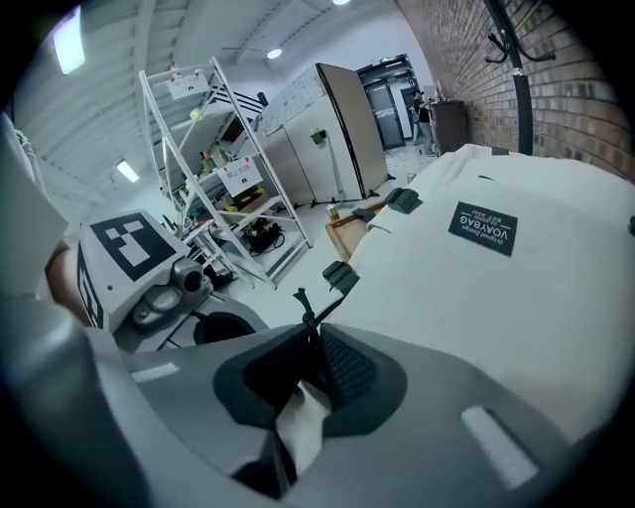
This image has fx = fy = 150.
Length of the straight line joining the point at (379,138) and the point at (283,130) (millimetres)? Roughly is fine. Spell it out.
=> one thousand five hundred eight millimetres
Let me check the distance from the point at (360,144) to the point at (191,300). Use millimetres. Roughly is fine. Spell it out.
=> two thousand two hundred sixty-five millimetres
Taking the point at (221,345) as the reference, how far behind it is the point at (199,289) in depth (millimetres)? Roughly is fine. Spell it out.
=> forty-five millimetres
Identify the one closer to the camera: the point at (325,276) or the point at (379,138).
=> the point at (325,276)
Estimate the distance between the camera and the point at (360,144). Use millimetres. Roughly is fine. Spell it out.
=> one thousand six hundred seventy-five millimetres
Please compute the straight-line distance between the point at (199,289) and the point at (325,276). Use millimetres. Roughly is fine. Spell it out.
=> one hundred thirty-two millimetres
